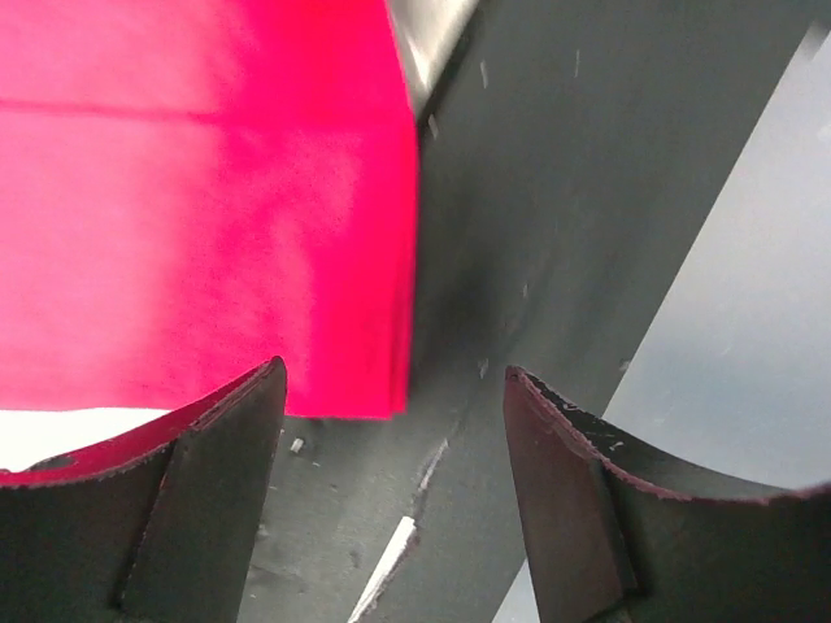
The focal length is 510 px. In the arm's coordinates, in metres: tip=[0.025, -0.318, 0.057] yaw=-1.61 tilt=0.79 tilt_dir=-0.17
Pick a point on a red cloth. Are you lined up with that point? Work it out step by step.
Red cloth: at (209, 162)
Where the gripper would land if it went straight down: (383, 349)
Error right in the image ~ -0.063 m
Error up in the image ~ 0.068 m
Image right, in the arm's axes = (cos(yaw), sin(yaw)) = (cos(-1.61), sin(-1.61)) = (-0.039, -0.999)
Image up, in the arm's axes = (-sin(yaw), cos(yaw)) = (0.999, -0.039)
Move = error right * image right + error up * image up = -0.063 * (-0.039, -0.999) + 0.068 * (0.999, -0.039) = (0.070, 0.060) m
Target = tip + move = (0.025, -0.318) + (0.070, 0.060) = (0.095, -0.258) m
Distance to move = sqrt(0.070**2 + 0.060**2) = 0.092 m
Lined up (within 0.02 m)? 0.092 >= 0.02, so no
